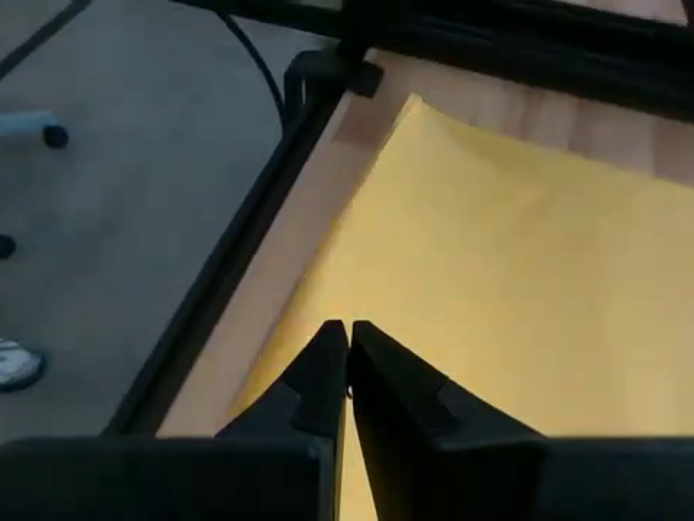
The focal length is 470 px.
Input: Say how much deeper the point at [252, 132] sits than the point at [635, 89]. [mm]
Output: 966
Input: Tell me which of the point at [166, 295] and the point at [648, 404] sits nearer to the lens.
Output: point at [648, 404]
Input: Please report the distance between the lens and the point at [534, 41]. [mm]
Output: 336
Input: how far is the point at [166, 295] from the point at [571, 290] in real life
[mm]
Output: 913
Input: Which is closer: the point at [327, 39], the point at [571, 290]?
Output: point at [571, 290]
